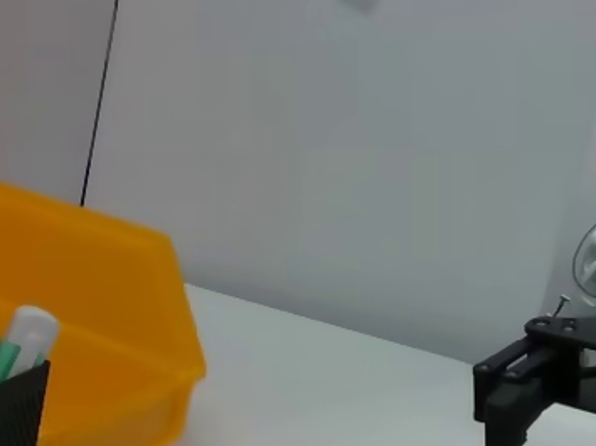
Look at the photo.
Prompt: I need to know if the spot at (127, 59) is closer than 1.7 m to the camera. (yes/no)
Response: yes

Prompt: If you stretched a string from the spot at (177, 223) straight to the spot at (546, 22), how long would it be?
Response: 34.2 cm

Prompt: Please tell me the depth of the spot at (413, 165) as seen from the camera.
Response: 83.1 cm

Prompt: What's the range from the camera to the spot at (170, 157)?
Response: 86.9 cm

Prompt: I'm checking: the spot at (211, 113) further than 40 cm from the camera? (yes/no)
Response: yes

